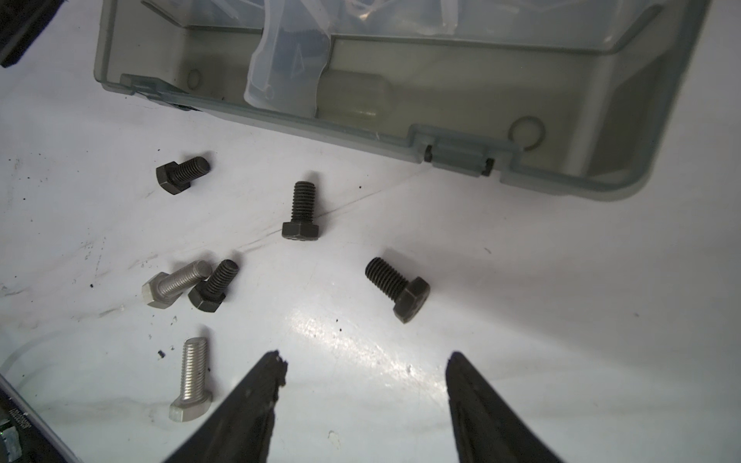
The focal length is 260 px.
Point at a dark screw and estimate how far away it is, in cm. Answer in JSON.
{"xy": [407, 293], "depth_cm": 12.8}
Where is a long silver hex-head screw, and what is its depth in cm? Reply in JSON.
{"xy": [191, 404], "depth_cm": 18.8}
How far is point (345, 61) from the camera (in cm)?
16.0
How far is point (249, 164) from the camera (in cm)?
19.1
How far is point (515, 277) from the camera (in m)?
0.130
